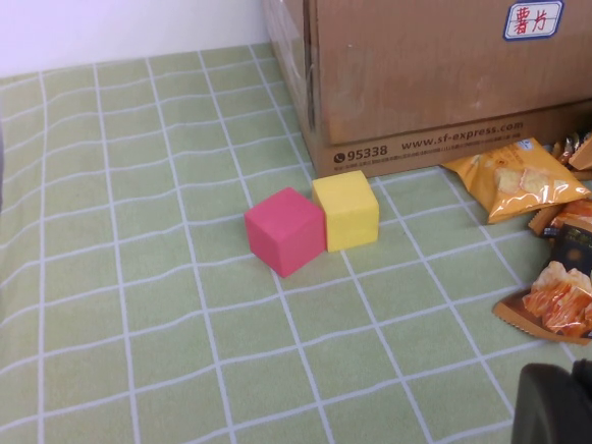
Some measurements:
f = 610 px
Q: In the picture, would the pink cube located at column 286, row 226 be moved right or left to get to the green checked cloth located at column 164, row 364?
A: left
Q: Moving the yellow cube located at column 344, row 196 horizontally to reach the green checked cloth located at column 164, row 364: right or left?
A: left
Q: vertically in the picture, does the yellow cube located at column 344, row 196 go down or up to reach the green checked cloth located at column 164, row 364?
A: down
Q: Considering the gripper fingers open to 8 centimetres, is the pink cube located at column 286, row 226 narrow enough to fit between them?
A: yep
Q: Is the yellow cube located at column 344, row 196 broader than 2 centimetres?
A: yep
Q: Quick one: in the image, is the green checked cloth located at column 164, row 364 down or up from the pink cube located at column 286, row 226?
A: down
